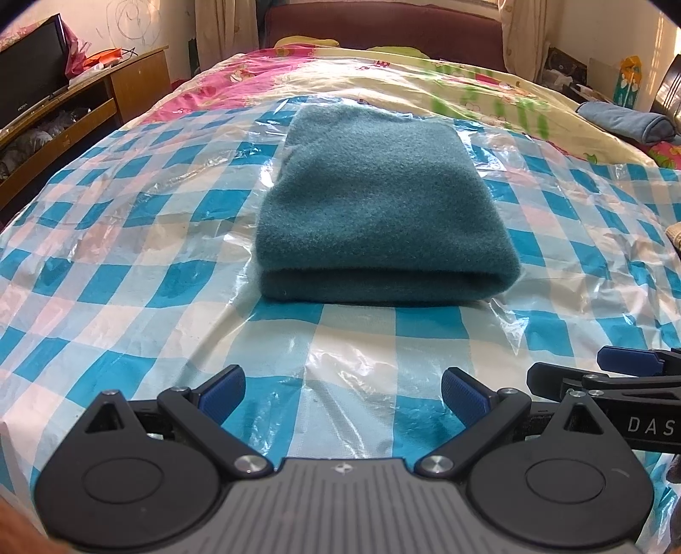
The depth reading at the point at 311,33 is 60 inches.
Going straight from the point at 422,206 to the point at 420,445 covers 7 inches.
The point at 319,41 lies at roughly 56 inches from the camera.
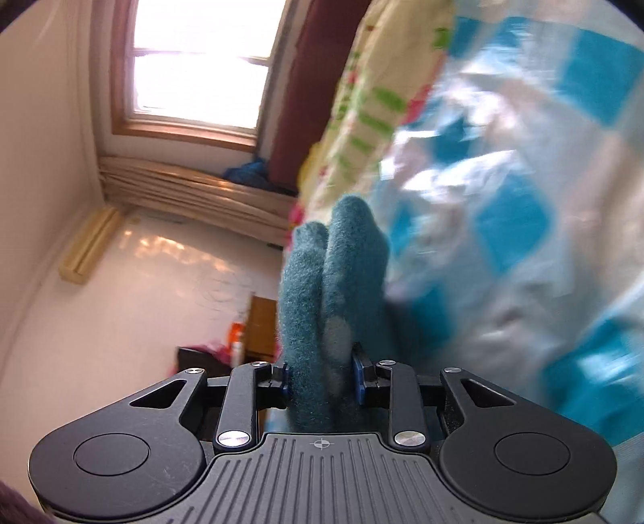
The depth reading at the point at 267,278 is 94 inches.
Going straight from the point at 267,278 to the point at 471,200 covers 89 inches.
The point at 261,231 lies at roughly 94 inches from the camera.
